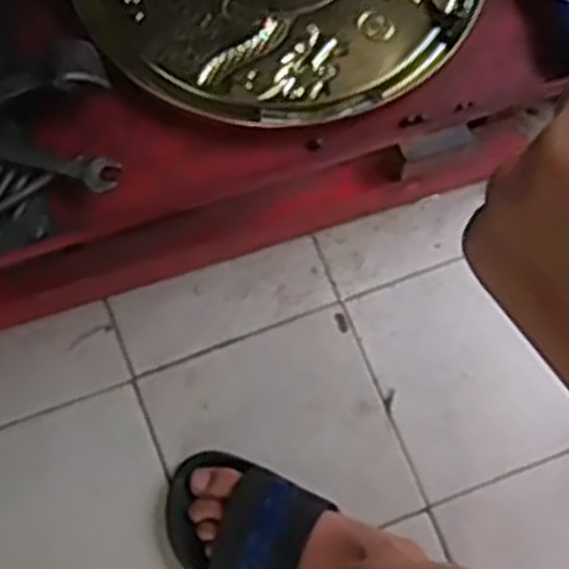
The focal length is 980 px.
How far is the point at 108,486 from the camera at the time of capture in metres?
0.84

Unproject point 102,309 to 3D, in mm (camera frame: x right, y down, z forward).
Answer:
(-167, 24, 897)

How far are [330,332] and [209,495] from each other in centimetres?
18.7

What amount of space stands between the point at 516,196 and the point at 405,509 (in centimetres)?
64.5

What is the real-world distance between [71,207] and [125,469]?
1.109 ft

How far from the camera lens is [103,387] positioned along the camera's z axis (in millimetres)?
872

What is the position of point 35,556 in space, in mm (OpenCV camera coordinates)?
(-212, 231, 828)

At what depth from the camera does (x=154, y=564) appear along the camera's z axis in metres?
0.82

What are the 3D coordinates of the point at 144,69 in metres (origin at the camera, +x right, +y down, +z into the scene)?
(-0.085, -0.129, 0.598)

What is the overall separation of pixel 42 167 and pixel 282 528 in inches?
14.49

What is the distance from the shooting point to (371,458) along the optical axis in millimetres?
855

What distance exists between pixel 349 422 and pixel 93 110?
39.1 cm

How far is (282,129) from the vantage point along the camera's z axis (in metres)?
0.59

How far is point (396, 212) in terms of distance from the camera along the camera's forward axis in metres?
0.93

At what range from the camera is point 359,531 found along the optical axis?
29.36 inches

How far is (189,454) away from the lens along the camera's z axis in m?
0.85

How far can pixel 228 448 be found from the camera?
33.63 inches
